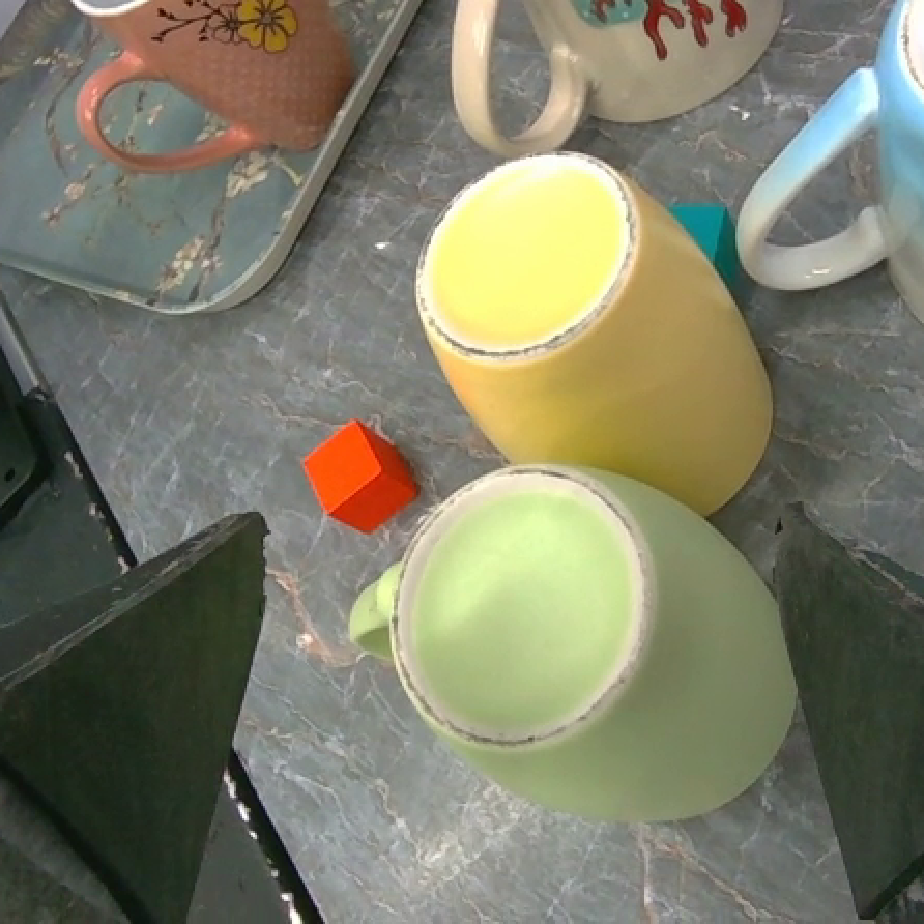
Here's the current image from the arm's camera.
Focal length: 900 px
Query: If the gripper ignored the item closer to the image's bottom edge, which of the yellow mug at (585, 324) or the cream mug at (651, 3) would it pick?
Result: The cream mug
Query: If someone said the yellow mug at (585, 324) is farther from the camera than the cream mug at (651, 3), would they be right or wrong?
Result: Wrong
Query: If I tell someone to run a cable straight from the camera to one object, which needs more cable, the cream mug at (651, 3) or the green mug at (572, 622)?
Result: The cream mug
